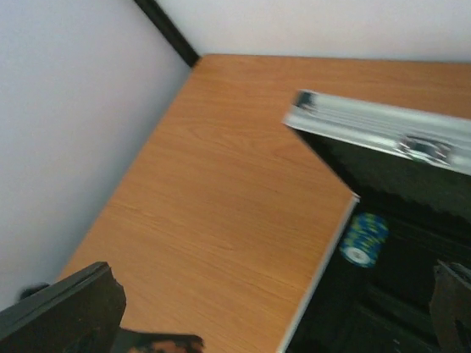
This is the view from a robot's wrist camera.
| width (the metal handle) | 1.3 centimetres. |
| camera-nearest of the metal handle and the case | The metal handle. |
